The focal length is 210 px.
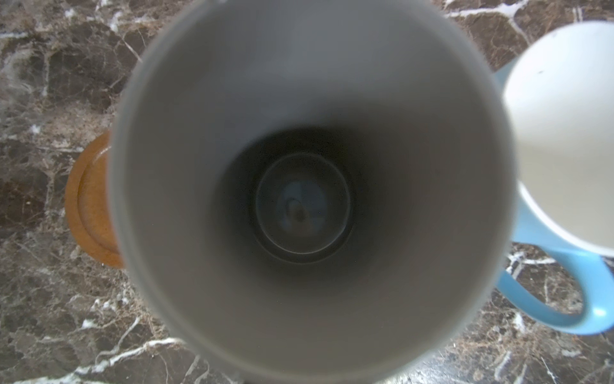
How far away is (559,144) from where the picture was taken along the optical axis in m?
0.11

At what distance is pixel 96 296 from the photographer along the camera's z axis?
0.18 m

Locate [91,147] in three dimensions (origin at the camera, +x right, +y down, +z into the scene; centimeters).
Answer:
(-17.4, -3.5, 17.6)

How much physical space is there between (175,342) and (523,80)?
0.26 m

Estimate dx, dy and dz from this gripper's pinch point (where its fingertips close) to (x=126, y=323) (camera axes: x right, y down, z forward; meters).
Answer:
(-0.144, 0.048, 0.080)

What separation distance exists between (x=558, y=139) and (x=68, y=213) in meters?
0.33

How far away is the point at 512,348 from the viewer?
176 mm

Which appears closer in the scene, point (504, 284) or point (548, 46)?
point (548, 46)

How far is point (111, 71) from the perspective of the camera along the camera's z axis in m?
0.20

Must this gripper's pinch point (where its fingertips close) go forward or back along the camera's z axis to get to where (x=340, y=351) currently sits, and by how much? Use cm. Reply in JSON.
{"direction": "back", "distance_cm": 4.8}

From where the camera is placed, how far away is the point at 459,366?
175 mm

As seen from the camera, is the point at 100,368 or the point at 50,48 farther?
the point at 50,48

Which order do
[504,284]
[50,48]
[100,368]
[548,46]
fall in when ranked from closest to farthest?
[548,46] < [504,284] < [100,368] < [50,48]

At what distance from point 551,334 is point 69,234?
0.41 m

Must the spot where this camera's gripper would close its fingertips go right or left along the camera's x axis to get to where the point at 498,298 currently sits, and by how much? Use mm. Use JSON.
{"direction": "right", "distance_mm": 165}

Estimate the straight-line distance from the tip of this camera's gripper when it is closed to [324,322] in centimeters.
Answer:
3.9

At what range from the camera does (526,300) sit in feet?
0.37

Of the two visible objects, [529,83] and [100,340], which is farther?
[100,340]

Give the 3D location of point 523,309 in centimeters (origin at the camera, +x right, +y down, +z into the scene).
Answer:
(11.3, 5.6, 11.0)

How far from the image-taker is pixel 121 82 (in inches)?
7.63

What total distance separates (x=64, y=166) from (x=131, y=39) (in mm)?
121

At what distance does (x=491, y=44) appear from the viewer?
20.3 centimetres

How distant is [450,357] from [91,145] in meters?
0.34

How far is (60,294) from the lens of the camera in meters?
0.18

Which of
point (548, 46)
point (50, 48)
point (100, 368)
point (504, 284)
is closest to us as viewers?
point (548, 46)

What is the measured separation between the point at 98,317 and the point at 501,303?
332mm

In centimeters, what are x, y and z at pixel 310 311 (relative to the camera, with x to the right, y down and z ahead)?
(0.2, 3.5, 6.8)
